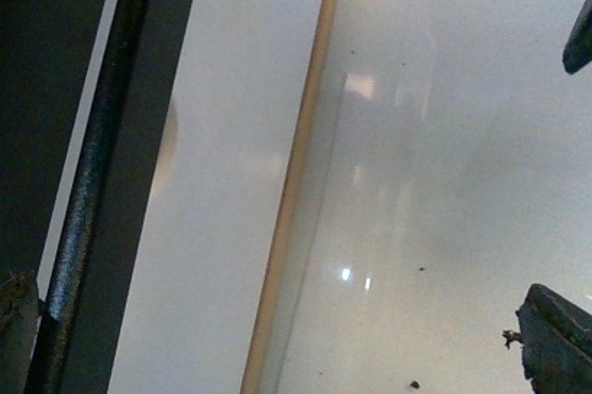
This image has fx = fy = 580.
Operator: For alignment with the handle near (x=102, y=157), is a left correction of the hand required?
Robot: yep
